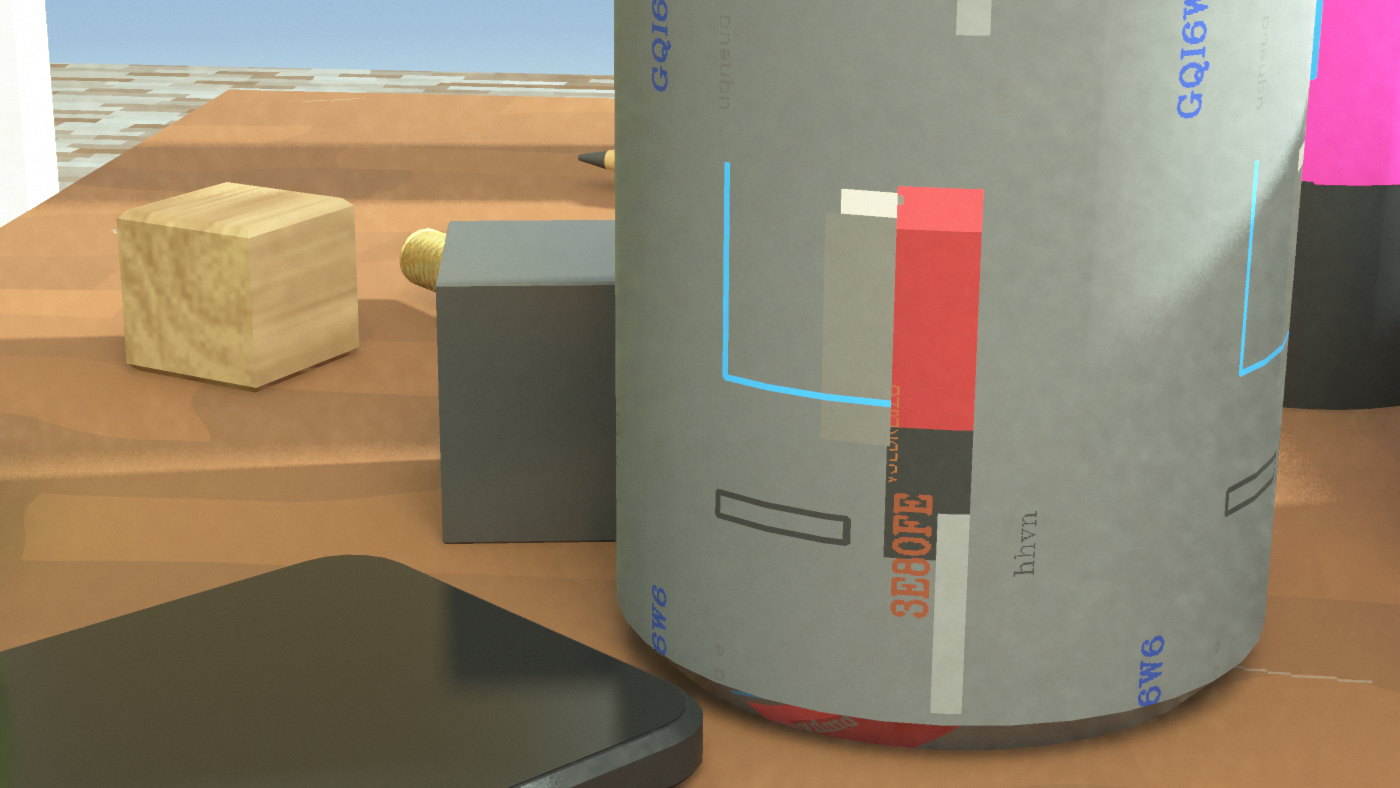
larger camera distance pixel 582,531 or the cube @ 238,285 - the cube @ 238,285
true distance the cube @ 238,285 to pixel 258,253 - 0.7cm
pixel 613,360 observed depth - 34.1cm
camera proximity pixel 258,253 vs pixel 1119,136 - pixel 1119,136
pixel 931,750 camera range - 28.3cm
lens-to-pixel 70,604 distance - 32.5cm
